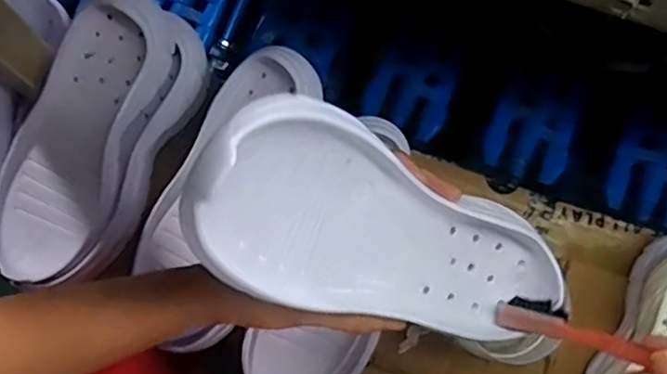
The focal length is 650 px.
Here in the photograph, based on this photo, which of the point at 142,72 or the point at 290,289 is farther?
the point at 142,72

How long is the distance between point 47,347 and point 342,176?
0.191m

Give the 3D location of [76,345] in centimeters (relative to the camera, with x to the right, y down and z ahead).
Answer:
(-14.6, 9.0, 36.9)

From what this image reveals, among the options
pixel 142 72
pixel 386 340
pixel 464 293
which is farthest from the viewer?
pixel 386 340

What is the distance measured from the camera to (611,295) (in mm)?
622

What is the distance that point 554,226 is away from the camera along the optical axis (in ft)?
2.155

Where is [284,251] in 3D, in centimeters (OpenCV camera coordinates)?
(-2.5, 3.3, 32.8)

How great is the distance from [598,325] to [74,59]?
0.531m

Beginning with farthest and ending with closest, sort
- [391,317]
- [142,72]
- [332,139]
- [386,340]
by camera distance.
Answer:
[386,340]
[142,72]
[391,317]
[332,139]

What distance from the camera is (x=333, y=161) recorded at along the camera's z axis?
327 millimetres

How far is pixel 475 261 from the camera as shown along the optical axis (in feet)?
1.325

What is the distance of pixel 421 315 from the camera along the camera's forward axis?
374mm

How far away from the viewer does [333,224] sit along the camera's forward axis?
0.342 m

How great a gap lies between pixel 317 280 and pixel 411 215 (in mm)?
65

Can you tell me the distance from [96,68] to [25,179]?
12.2 centimetres

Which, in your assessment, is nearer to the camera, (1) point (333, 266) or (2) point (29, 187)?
(1) point (333, 266)

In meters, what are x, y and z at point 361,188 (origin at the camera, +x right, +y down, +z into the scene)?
(0.015, 0.001, 0.343)

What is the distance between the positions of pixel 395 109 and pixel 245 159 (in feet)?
1.454

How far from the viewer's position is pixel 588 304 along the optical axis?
621 millimetres

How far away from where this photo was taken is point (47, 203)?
1.925 ft

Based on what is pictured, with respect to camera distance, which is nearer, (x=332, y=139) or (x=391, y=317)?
(x=332, y=139)

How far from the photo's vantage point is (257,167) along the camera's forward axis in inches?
11.76

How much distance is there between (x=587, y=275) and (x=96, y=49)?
0.499m
